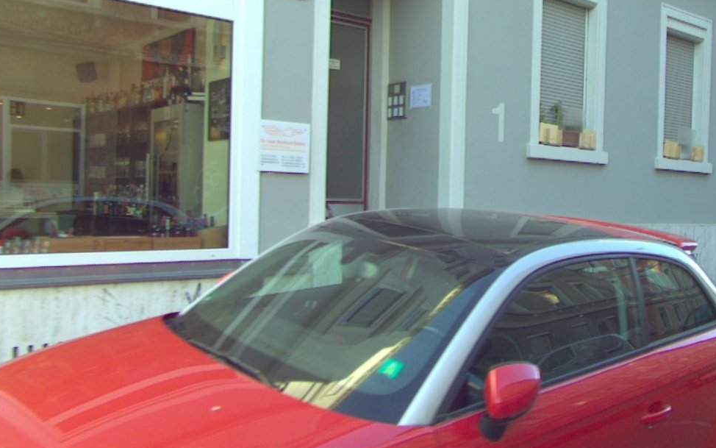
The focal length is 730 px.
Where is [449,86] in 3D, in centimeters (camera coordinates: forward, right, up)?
(725, 92, 133)

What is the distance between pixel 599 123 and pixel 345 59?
317 centimetres

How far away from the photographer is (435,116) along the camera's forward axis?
7.41m

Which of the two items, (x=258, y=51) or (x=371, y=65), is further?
(x=371, y=65)

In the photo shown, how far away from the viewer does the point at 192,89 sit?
6.53 meters

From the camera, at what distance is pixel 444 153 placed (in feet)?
24.0

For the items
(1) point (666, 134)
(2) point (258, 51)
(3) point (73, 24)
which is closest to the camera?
(2) point (258, 51)

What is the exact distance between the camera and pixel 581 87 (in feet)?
28.4

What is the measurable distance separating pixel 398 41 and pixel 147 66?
3.21 m

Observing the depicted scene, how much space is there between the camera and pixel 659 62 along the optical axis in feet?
30.8

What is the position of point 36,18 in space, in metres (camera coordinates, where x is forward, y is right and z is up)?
(8.40, -3.67, 2.27)

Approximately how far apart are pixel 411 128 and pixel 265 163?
7.54 ft

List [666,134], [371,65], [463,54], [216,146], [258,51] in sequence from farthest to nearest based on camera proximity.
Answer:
1. [666,134]
2. [371,65]
3. [463,54]
4. [216,146]
5. [258,51]

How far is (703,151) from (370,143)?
522 cm

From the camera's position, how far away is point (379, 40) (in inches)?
313

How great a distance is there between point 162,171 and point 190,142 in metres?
0.62

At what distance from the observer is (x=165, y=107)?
10.7 m

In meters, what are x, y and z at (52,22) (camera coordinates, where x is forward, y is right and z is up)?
(8.52, -3.54, 2.25)

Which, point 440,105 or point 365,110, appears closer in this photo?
point 440,105

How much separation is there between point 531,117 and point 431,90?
1.22 m

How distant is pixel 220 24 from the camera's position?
6.03 m

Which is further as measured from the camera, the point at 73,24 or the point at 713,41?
the point at 713,41

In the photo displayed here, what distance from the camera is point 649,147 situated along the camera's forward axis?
933cm
